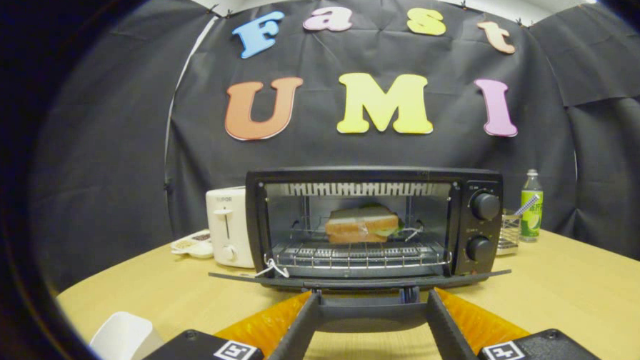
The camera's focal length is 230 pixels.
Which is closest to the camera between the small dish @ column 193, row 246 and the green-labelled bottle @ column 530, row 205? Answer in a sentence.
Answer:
The green-labelled bottle is nearer.
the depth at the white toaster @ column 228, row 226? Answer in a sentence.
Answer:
It's about 0.395m away.
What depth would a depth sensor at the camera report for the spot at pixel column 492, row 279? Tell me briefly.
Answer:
About 0.256m.
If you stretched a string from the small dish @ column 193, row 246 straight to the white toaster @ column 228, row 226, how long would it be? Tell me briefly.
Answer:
Around 0.190m.
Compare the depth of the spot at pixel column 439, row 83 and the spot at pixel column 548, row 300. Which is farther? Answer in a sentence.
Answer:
The more distant is the spot at pixel column 439, row 83.
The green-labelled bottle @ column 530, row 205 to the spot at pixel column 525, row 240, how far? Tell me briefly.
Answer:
Around 0.161m.
